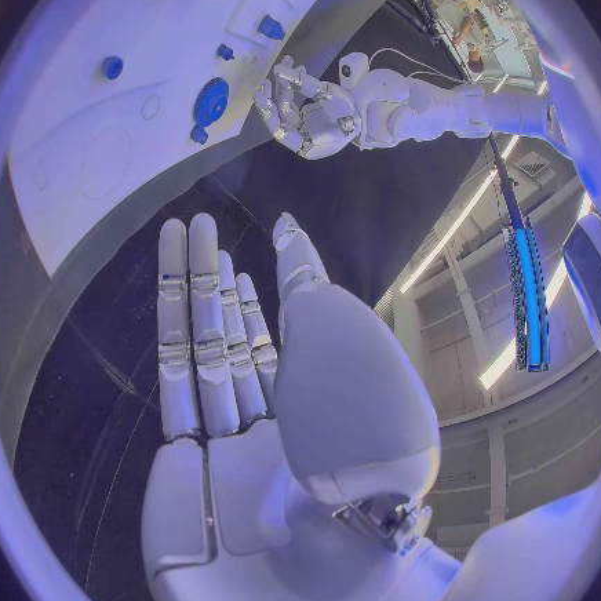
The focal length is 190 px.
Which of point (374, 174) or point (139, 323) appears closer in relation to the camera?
point (139, 323)

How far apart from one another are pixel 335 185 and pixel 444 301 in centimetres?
253.5

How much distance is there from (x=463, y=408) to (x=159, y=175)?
8.786 ft

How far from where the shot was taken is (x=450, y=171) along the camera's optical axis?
0.84 m

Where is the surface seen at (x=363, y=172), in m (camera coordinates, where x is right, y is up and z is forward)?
(0.322, 0.531, 0.853)

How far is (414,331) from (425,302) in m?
0.78

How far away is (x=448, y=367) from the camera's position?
1.91 m

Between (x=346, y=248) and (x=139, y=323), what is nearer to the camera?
(x=139, y=323)

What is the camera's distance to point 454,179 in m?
0.86

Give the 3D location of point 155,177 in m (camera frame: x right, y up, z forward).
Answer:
(-0.202, 0.138, 0.193)

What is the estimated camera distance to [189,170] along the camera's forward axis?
0.27 metres

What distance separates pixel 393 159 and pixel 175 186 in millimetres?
1004

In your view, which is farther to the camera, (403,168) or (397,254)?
(397,254)

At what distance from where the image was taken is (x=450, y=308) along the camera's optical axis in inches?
87.07

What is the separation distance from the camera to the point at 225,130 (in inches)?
11.31

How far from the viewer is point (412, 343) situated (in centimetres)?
203.2

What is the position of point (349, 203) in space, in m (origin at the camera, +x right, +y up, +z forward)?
(0.261, 0.419, 0.933)

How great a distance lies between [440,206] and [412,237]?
26.7 centimetres

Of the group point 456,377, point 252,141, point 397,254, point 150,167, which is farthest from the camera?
point 456,377

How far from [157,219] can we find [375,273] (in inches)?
48.76

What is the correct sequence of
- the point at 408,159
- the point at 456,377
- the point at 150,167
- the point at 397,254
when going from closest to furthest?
the point at 150,167
the point at 408,159
the point at 397,254
the point at 456,377

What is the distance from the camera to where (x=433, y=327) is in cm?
234.6

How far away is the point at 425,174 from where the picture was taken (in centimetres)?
85.4
